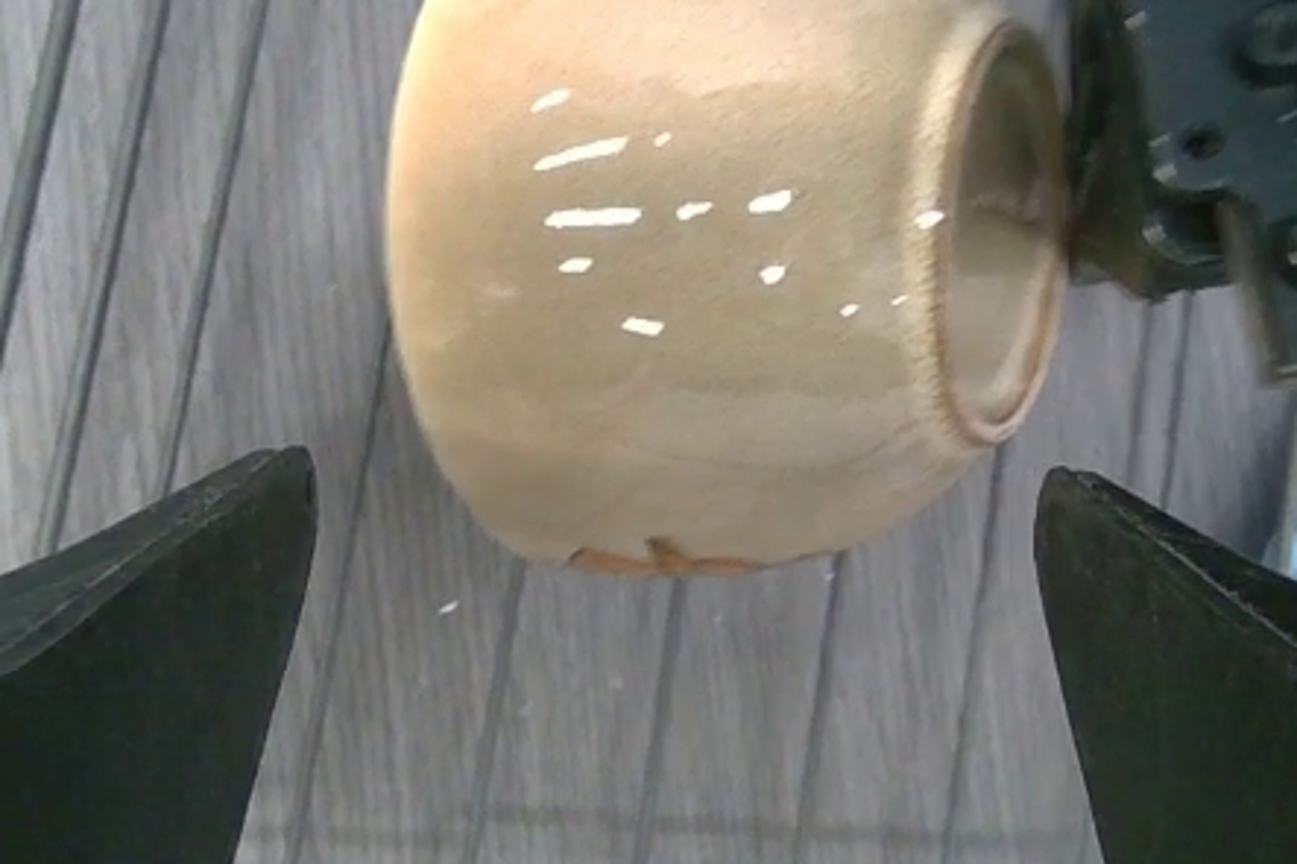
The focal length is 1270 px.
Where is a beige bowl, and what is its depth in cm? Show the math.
Pixel: (651, 437)
Endpoints: (387, 207), (1064, 207)
Span in the image = 1064 − 387 = 677 px
Real span ≈ 8.8 cm
Depth = focal length × real span / span in the image = 1270 × 8.8 / 677 = 16.5 cm
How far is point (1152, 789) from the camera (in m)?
0.11
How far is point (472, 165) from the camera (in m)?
0.15
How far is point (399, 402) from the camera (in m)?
0.24
